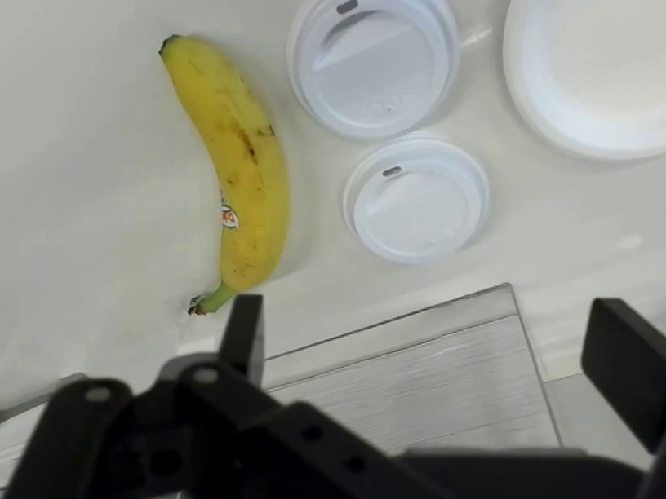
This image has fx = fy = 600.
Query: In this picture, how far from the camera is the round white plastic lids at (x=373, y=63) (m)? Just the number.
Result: 0.310
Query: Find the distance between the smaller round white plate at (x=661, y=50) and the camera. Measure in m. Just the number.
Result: 0.314
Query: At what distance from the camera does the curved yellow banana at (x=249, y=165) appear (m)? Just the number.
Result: 0.330
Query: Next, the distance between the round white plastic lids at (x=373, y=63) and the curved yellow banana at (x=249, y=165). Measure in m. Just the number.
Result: 0.085
